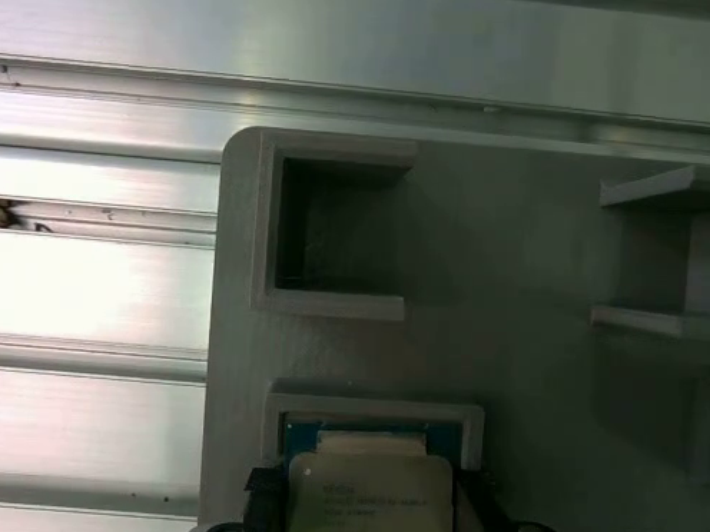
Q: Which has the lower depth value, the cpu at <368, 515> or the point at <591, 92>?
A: The cpu at <368, 515>.
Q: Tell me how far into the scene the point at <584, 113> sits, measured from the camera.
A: ~16.8 centimeters.
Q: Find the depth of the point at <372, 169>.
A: ~13.0 centimeters.
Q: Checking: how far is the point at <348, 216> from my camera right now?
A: ~15.6 centimeters.
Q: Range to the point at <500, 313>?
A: ~16.0 centimeters.
